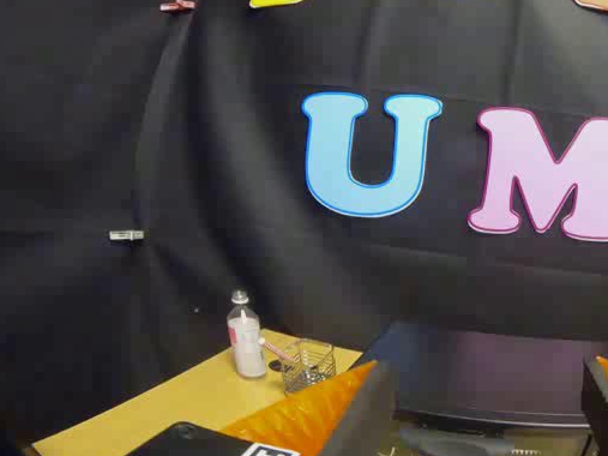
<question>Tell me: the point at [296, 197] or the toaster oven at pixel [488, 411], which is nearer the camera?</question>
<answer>The toaster oven at pixel [488, 411]</answer>
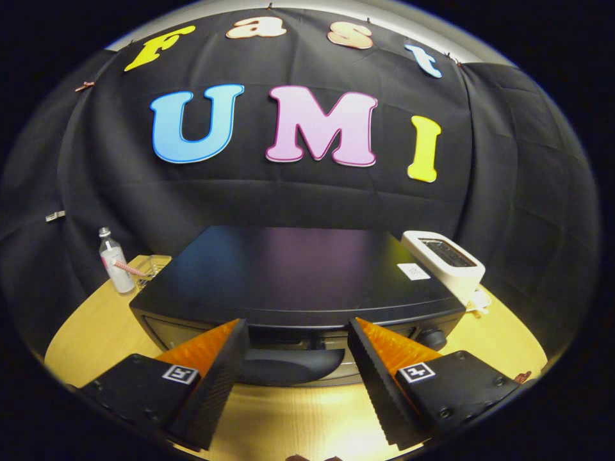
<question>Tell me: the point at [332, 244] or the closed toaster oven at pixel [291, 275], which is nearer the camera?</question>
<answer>The closed toaster oven at pixel [291, 275]</answer>
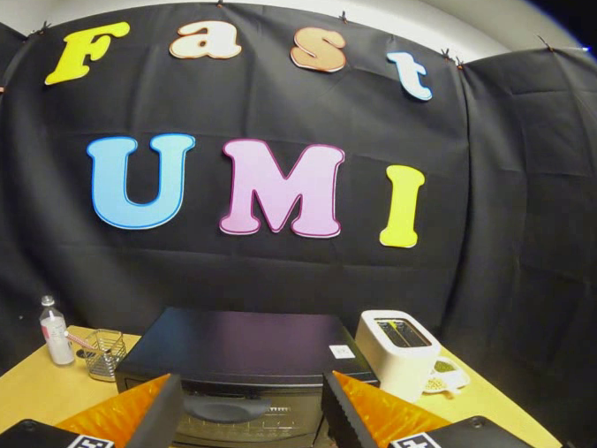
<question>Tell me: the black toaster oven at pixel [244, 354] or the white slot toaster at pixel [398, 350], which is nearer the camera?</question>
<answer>The black toaster oven</answer>
